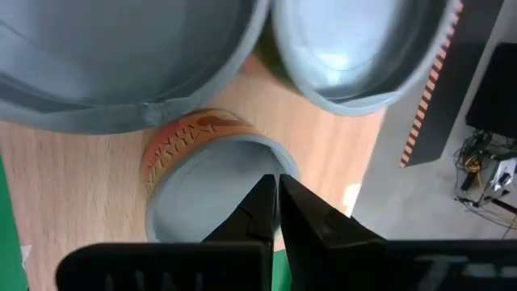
> I need to point straight at the low orange-labelled can seen at (211, 169). How much left/right, how much up/down? Report lengths in mm.
left by 30; up by 6
> For this image, determine the depth of the low orange-labelled can seen at (211, 169). Report lengths in mm. Digits only.
114
